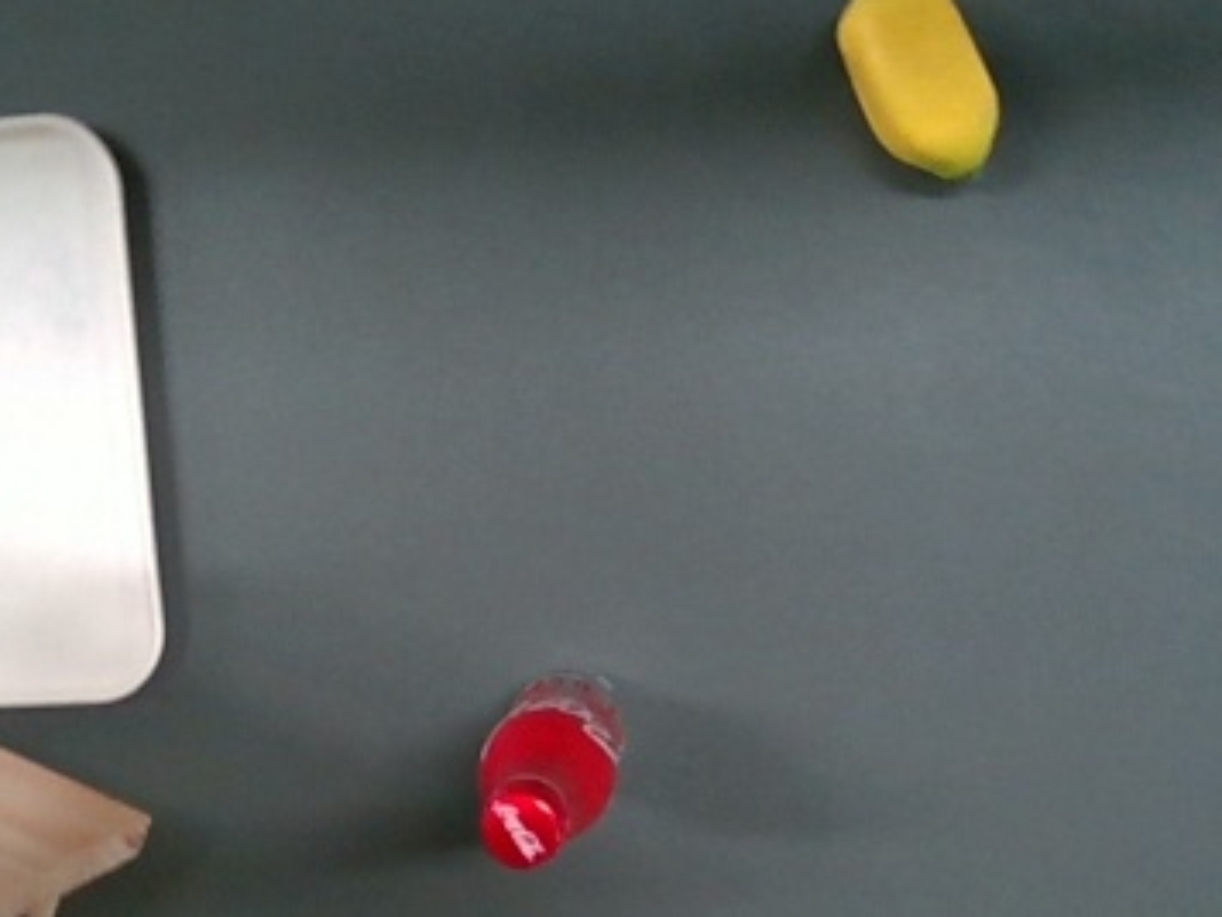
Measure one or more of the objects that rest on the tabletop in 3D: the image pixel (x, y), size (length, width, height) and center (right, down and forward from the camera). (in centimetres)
1. red bottle: [547, 774], [4.6, 3.9, 18.6], [-2.1, 11.4, 51.8] cm

